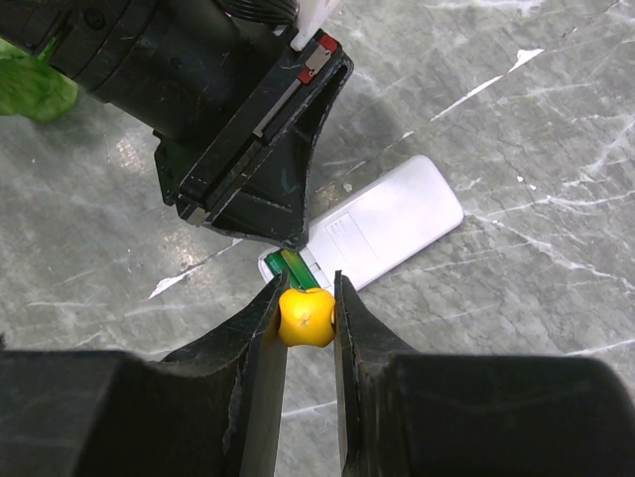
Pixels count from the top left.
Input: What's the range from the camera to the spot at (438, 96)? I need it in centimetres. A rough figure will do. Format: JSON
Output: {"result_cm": 28}
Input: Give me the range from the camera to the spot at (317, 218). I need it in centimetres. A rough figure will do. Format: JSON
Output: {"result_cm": 26}
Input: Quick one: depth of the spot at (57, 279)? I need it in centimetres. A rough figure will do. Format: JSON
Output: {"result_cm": 26}
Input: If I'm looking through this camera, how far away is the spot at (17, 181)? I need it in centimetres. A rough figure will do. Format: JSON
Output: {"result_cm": 27}
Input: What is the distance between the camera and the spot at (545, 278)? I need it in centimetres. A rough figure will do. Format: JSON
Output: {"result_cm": 27}
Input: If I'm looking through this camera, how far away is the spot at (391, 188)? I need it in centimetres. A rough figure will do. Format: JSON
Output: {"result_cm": 26}
